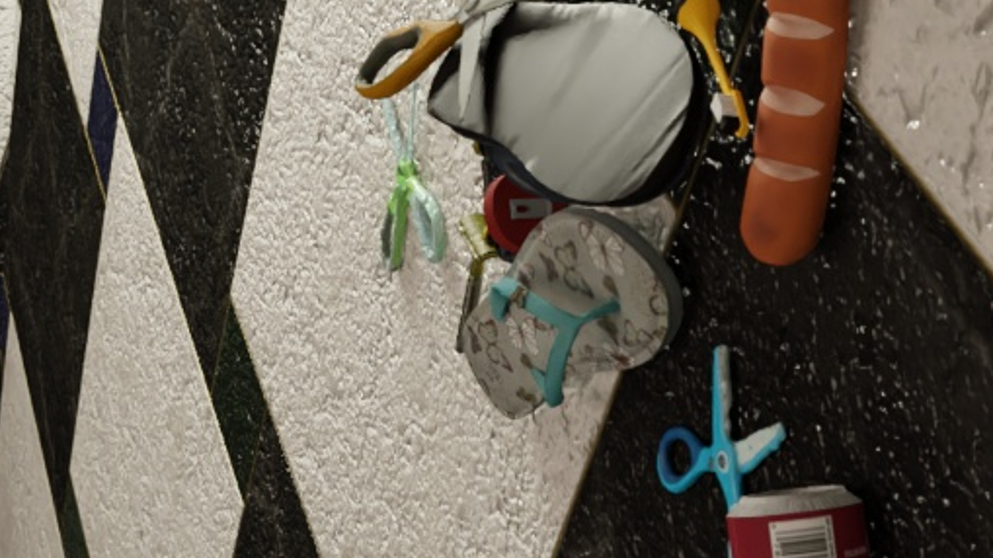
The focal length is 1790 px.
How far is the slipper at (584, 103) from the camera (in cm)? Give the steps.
Edge pixels: (426, 106), (706, 106)
True size across the view ~ 15.4 cm
Size in the image = 706 - 426 = 280 px
Depth = focal length * true size / size in the image = 1790 * 15.4 / 280 = 98.5 cm
